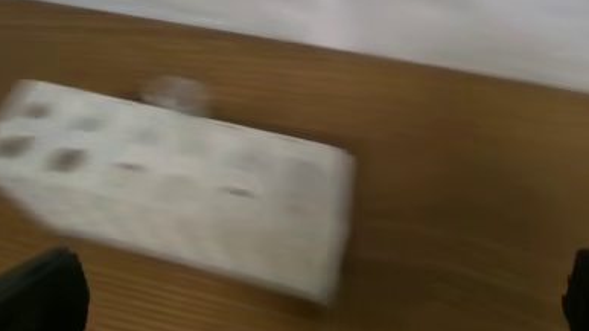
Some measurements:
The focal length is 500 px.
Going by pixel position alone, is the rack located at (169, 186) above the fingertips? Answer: yes
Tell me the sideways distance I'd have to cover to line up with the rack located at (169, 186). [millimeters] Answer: 84 mm to the left
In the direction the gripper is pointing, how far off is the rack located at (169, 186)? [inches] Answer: 4.4 in
